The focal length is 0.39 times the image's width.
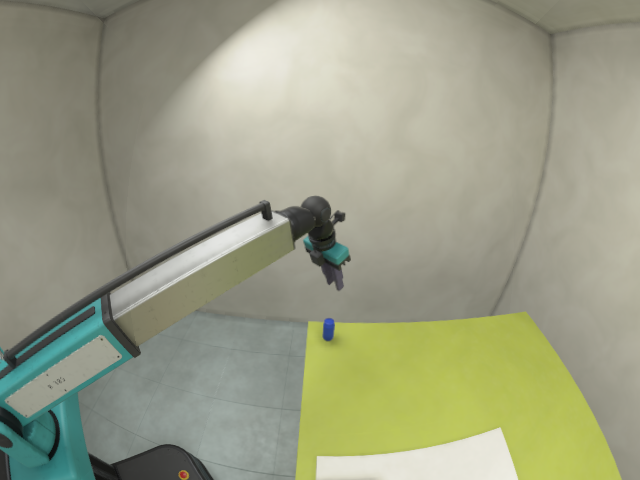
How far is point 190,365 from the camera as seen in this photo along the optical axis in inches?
54.68

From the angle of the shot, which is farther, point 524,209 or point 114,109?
point 524,209

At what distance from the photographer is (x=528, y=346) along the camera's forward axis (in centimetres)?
72.2

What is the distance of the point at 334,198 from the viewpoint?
142.6cm

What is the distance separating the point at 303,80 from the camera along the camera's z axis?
1.127 metres

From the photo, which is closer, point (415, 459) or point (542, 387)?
point (415, 459)

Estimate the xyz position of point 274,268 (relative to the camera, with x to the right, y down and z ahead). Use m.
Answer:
(-0.309, 0.194, 1.654)

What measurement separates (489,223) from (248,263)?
5.509 ft

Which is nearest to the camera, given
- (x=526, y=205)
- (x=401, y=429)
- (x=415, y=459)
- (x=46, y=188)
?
(x=415, y=459)

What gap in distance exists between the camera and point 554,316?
1.085m

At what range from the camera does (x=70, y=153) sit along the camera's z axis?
965mm

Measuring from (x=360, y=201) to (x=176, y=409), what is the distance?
67.23 inches

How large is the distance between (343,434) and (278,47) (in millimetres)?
1667

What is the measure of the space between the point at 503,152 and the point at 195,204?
2.045 metres

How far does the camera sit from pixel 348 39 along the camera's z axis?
1010 mm

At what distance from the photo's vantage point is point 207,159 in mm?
1326

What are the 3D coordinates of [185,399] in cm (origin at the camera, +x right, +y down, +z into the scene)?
(-83.2, 98.7, 114.8)

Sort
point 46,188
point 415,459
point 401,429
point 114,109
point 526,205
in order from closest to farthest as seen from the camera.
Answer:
point 415,459, point 401,429, point 46,188, point 114,109, point 526,205

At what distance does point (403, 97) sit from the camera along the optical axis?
114.6 centimetres

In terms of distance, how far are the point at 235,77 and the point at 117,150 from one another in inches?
40.41

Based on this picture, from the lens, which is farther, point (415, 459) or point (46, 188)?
point (46, 188)

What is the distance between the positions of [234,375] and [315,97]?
1740 millimetres

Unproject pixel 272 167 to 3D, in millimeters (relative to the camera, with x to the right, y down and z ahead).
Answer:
(-270, -413, 1350)
